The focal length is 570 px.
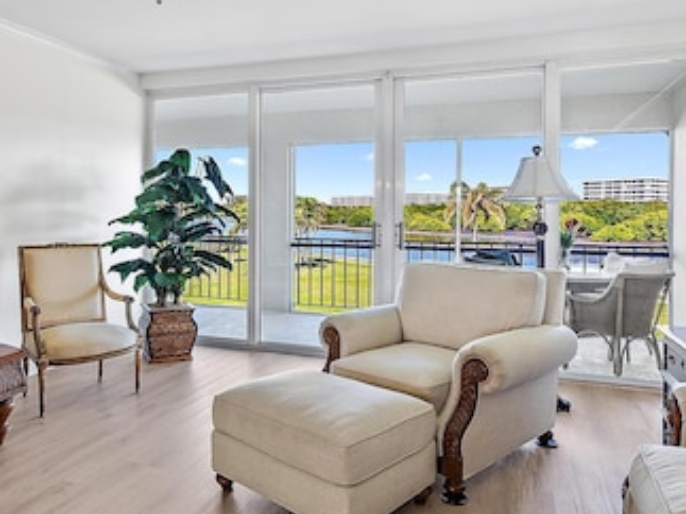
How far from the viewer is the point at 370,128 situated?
15.7 feet

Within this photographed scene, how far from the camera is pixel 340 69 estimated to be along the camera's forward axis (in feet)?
14.3

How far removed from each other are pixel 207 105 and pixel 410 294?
3108mm

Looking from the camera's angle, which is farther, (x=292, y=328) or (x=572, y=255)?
(x=292, y=328)

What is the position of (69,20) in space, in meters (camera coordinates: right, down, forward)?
(-1.81, -1.56, 3.49)

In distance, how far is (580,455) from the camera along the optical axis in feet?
9.43

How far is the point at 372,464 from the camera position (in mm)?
1980

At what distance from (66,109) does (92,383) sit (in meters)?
2.04

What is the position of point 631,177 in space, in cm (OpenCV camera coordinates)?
(200, -58, 411)

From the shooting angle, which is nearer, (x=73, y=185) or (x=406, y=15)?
(x=406, y=15)

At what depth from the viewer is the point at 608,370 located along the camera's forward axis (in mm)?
4183

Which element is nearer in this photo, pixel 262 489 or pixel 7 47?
pixel 262 489

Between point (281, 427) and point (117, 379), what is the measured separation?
222 cm

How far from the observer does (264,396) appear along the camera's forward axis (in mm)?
2205

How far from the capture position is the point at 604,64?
3.86 metres

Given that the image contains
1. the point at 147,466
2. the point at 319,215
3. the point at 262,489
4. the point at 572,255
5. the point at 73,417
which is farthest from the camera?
the point at 319,215

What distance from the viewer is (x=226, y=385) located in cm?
379

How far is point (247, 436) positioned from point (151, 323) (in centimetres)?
235

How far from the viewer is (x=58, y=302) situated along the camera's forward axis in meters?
3.67

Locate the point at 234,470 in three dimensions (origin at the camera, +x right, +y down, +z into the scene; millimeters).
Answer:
(-438, 830, 2262)

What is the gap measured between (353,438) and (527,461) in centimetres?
124

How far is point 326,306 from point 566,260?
2.35 meters

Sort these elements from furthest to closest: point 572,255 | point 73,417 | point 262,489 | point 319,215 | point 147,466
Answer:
point 319,215, point 572,255, point 73,417, point 147,466, point 262,489
